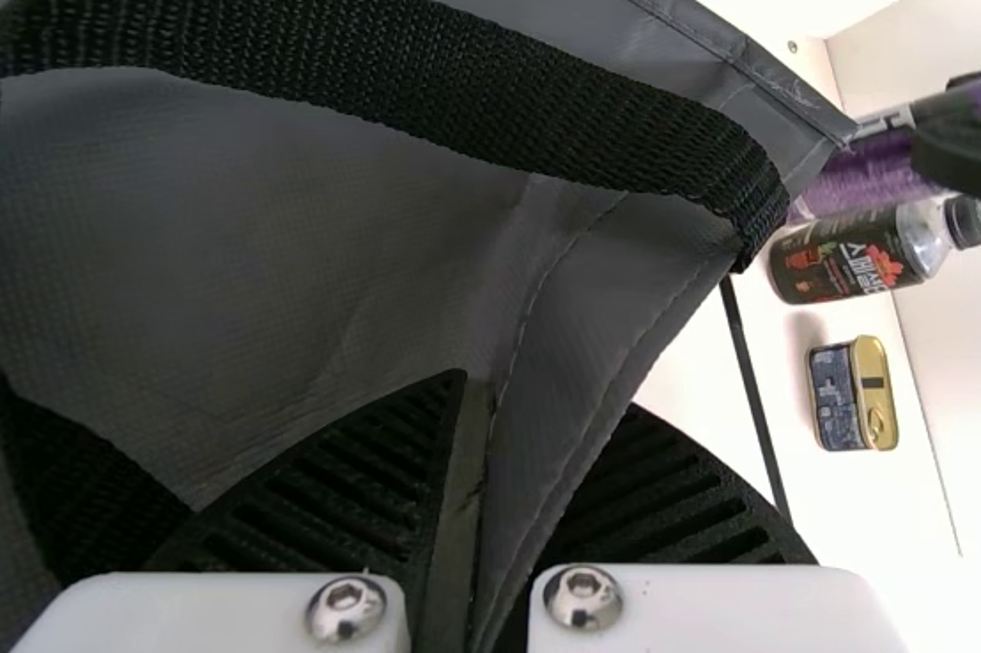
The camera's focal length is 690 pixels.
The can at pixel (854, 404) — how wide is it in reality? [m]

0.066 m

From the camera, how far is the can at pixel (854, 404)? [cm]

56.8 cm

